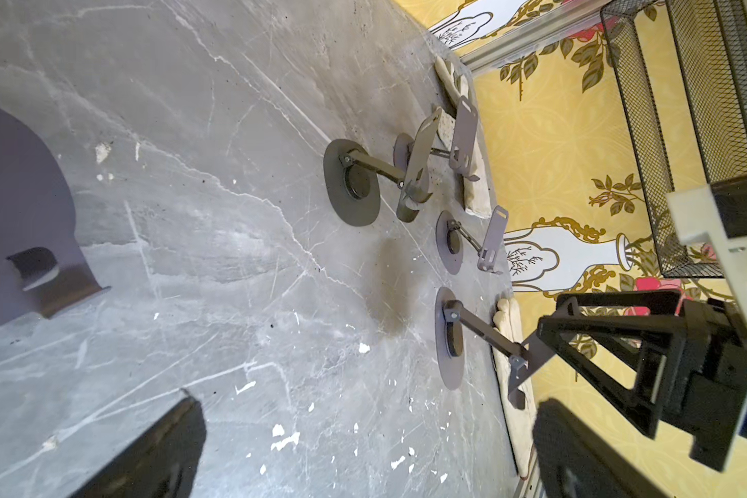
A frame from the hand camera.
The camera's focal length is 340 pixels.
Does the stand at (451, 230) appear on the left or right relative to the tool tip? Tell me briefly.
Answer:
Right for the stand at (451, 230).
What is the distance that the fingertips are from the round disc at (356, 211)? A rough figure will do. Tell me briefly.
Answer:
Around 25 centimetres to the round disc at (356, 211).
In the direction the gripper is pointing, how far off is the stand at (451, 230)? A rough figure will do. Tell me briefly.
Answer:
Roughly 37 centimetres ahead of the tips.
